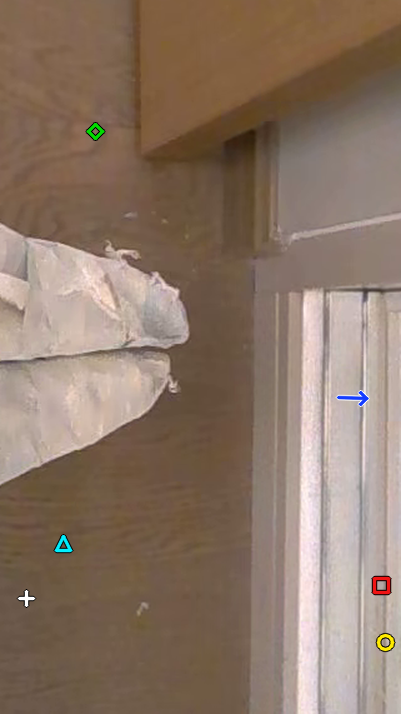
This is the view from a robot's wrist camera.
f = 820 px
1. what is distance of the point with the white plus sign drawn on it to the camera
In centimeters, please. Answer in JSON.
{"estimate_cm": 75.5}
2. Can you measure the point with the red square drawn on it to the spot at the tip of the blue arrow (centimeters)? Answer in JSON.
{"estimate_cm": 18.1}
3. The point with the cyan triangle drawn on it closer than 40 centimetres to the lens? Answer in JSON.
{"estimate": false}
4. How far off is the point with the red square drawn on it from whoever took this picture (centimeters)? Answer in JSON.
{"estimate_cm": 83.3}
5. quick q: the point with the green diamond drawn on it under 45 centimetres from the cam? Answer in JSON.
{"estimate": false}
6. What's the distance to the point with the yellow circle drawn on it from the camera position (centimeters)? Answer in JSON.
{"estimate_cm": 83.7}
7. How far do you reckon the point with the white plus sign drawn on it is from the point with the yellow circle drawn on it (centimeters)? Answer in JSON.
{"estimate_cm": 34.9}
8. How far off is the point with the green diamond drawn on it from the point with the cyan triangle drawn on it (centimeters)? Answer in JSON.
{"estimate_cm": 38.7}
